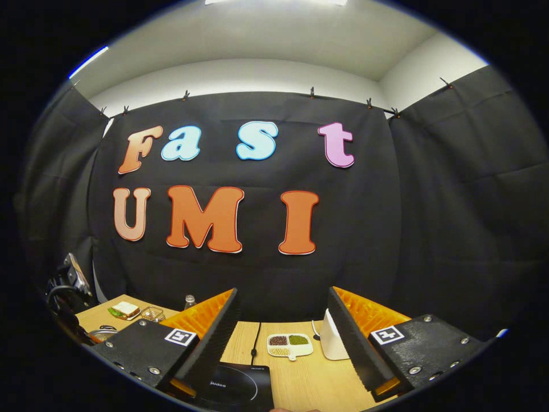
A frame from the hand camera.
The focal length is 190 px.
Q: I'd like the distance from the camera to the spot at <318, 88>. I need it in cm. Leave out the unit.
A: 97.4
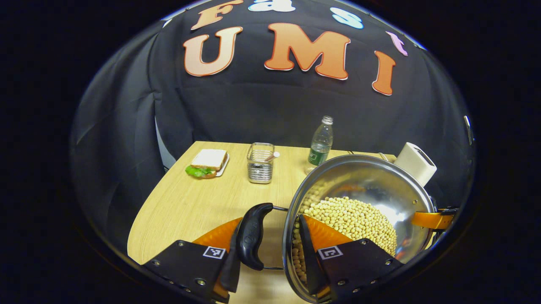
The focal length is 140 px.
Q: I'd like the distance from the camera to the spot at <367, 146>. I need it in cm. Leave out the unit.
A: 54.1
